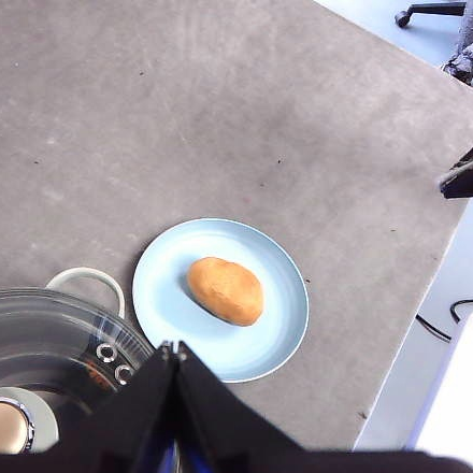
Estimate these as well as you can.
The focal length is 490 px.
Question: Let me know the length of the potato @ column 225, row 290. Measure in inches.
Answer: Around 3.5 inches

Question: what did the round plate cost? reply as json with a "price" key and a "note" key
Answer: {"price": null, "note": "can't tell the price from a photo"}

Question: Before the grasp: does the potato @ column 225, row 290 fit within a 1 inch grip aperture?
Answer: No

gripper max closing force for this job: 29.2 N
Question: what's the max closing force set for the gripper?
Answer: 29.2 N

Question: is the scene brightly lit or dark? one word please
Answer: bright

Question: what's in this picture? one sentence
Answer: a light blue plate with a brown, potato-like item on it sits on a grey-brown surface, next to a pot with a glass lid and with dark gripper parts at the bottom edge.

